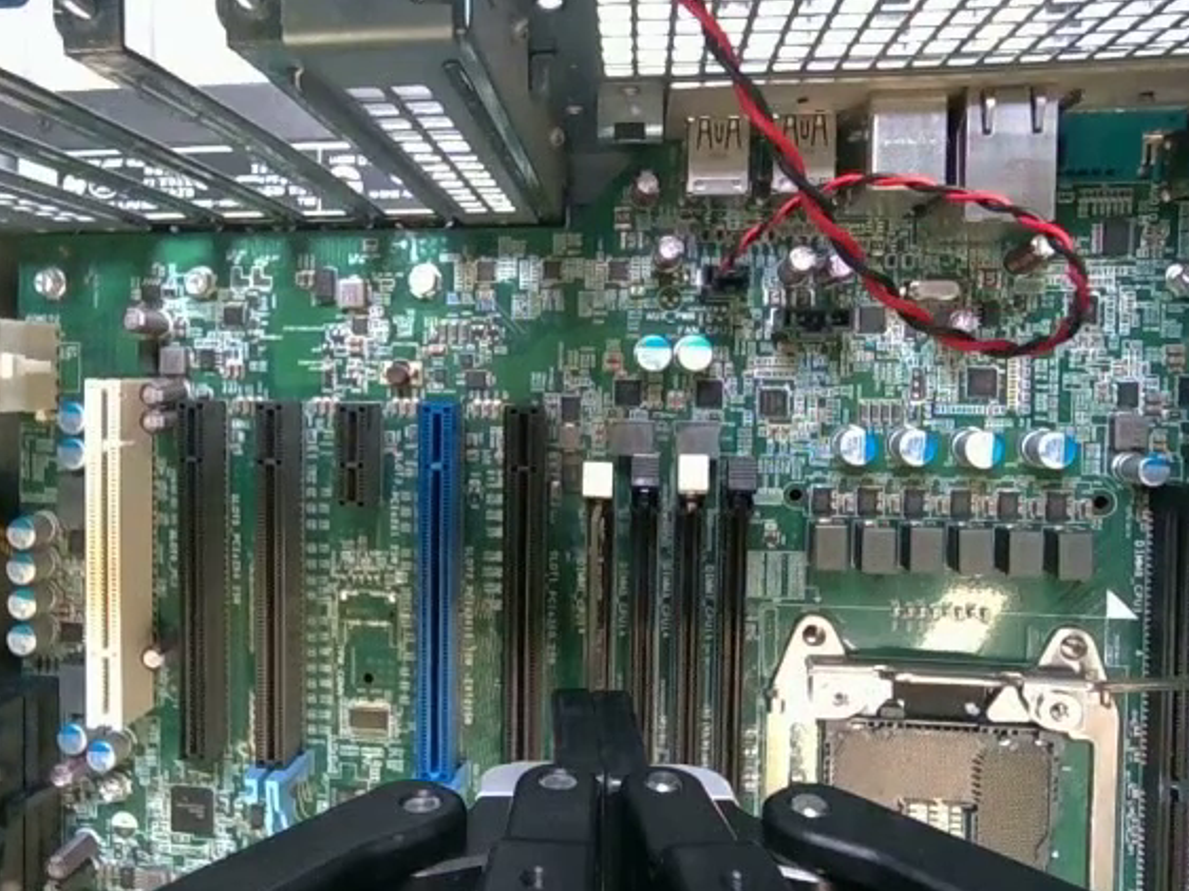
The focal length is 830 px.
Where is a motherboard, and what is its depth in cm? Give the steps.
Location: (366, 488)
Edges: (22, 504), (1171, 504)
Apparent size = 1171 - 22 = 1149 px
Physical size ≈ 27.7 cm
Depth = focal length * physical size / apparent size = 830 * 27.7 / 1149 = 20.0 cm
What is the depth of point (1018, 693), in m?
0.187
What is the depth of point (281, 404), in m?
0.200
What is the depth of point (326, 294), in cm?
20.5
